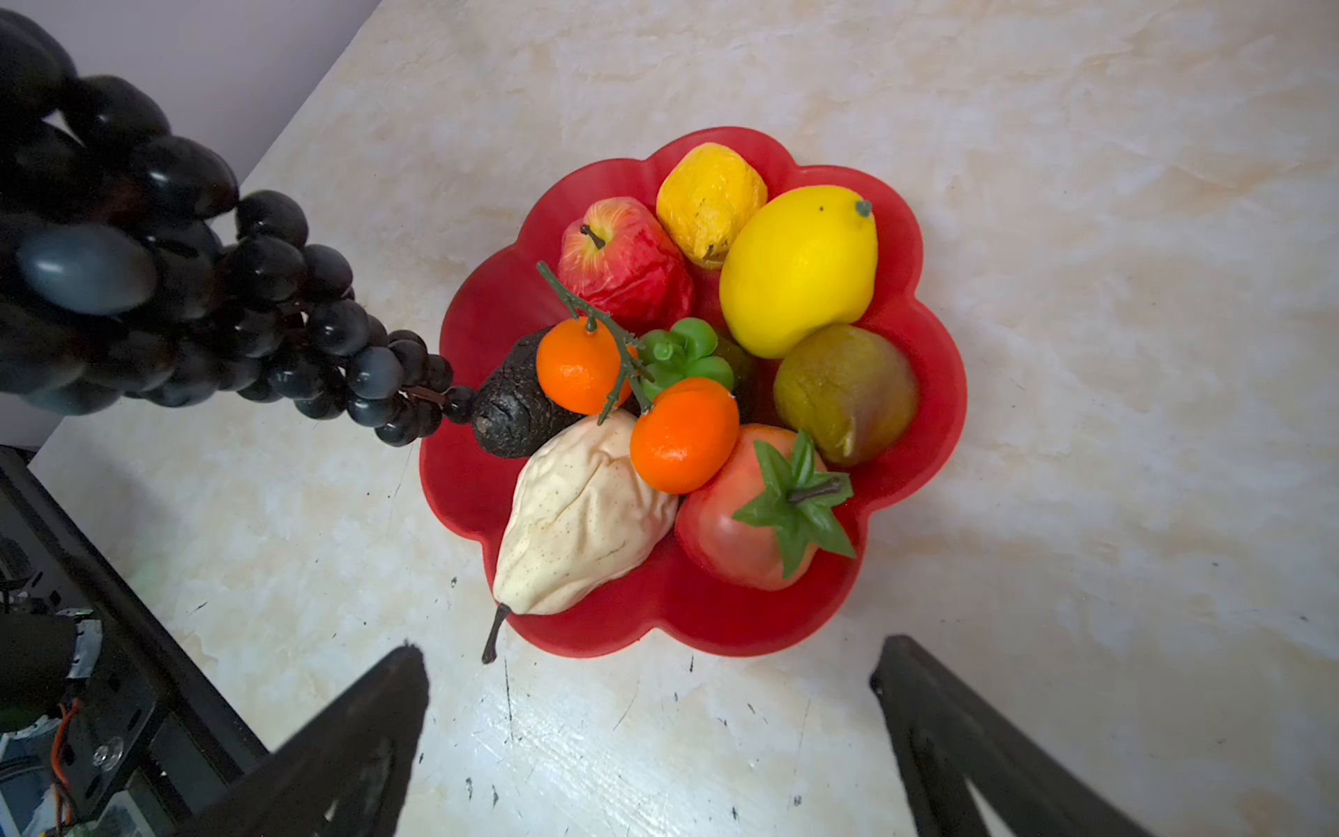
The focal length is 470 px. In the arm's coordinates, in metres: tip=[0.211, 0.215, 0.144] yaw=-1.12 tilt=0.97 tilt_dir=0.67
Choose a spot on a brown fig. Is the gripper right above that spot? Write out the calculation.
Brown fig: pixel (844, 391)
Where the gripper would land: (746, 664)
Gap right in the image ≈ 0.051 m
Gap up in the image ≈ 0.083 m
Image right, in the arm's axes = (cos(yaw), sin(yaw)) = (cos(-1.12), sin(-1.12)) = (0.436, -0.900)
Image up, in the arm's axes = (-sin(yaw), cos(yaw)) = (0.900, 0.436)
Move = gap right × image right + gap up × image up = 0.051 × (0.436, -0.900) + 0.083 × (0.900, 0.436) = (0.097, -0.010) m
Goal = tip + move = (0.211, 0.215) + (0.097, -0.010) = (0.308, 0.205) m
Distance to move = √(0.097² + (-0.010)²) = 0.098 m
Lined up (within 0.02 m)? 0.098 ≥ 0.02, so no
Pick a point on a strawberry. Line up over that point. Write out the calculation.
Strawberry: pixel (747, 522)
Where the gripper would land: (746, 664)
Gap right in the image ≈ 0.013 m
Gap up in the image ≈ 0.041 m
Image right, in the arm's axes = (cos(yaw), sin(yaw)) = (cos(-1.12), sin(-1.12)) = (0.436, -0.900)
Image up, in the arm's axes = (-sin(yaw), cos(yaw)) = (0.900, 0.436)
Move = gap right × image right + gap up × image up = 0.013 × (0.436, -0.900) + 0.041 × (0.900, 0.436) = (0.043, 0.006) m
Goal = tip + move = (0.211, 0.215) + (0.043, 0.006) = (0.254, 0.221) m
Distance to move = √(0.043² + 0.006²) = 0.043 m
Lined up to begin with (within 0.02 m)? 0.043 ≥ 0.02, so no
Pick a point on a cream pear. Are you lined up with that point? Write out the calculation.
Cream pear: pixel (579, 522)
Where the gripper would land: (746, 664)
Gap right in the image ≈ -0.052 m
Gap up in the image ≈ 0.046 m
Image right, in the arm's axes = (cos(yaw), sin(yaw)) = (cos(-1.12), sin(-1.12)) = (0.436, -0.900)
Image up, in the arm's axes = (-sin(yaw), cos(yaw)) = (0.900, 0.436)
Move = gap right × image right + gap up × image up = -0.052 × (0.436, -0.900) + 0.046 × (0.900, 0.436) = (0.019, 0.067) m
Goal = tip + move = (0.211, 0.215) + (0.019, 0.067) = (0.230, 0.282) m
Distance to move = √(0.019² + 0.067²) = 0.070 m
Lined up (within 0.02 m)? 0.070 ≥ 0.02, so no
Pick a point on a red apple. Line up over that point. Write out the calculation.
Red apple: pixel (623, 253)
Where the gripper would land: (746, 664)
Gap right in the image ≈ -0.036 m
Gap up in the image ≈ 0.165 m
Image right, in the arm's axes = (cos(yaw), sin(yaw)) = (cos(-1.12), sin(-1.12)) = (0.436, -0.900)
Image up, in the arm's axes = (-sin(yaw), cos(yaw)) = (0.900, 0.436)
Move = gap right × image right + gap up × image up = -0.036 × (0.436, -0.900) + 0.165 × (0.900, 0.436) = (0.133, 0.104) m
Goal = tip + move = (0.211, 0.215) + (0.133, 0.104) = (0.344, 0.319) m
Distance to move = √(0.133² + 0.104²) = 0.169 m
Lined up to begin with (within 0.02 m)? 0.169 ≥ 0.02, so no
